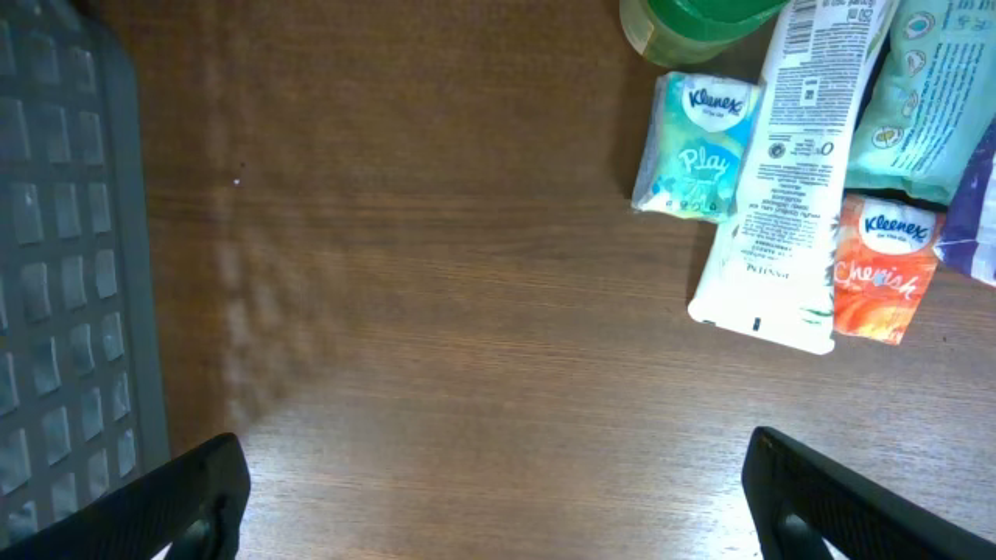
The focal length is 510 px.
left or right to line up w/ the crinkly orange packet? Answer: right
Does the end effector need a leftward or rightward shift to align with the teal pouch seen at (x=704, y=103)? Answer: right
remaining TCP advance to the crinkly orange packet? Answer: 0.166 m
What forward advance puts the fingertips level with the teal pouch seen at (x=704, y=103)? Answer: 0.204 m
